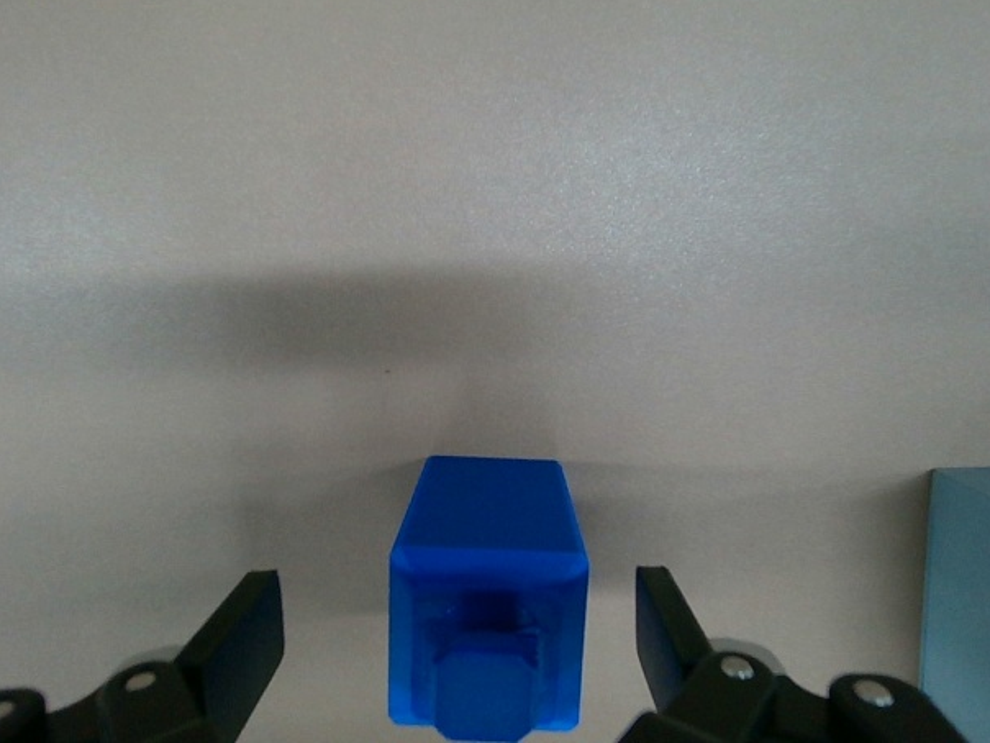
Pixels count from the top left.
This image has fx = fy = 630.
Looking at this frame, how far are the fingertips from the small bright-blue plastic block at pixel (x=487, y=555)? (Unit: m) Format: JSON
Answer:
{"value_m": 0.01}
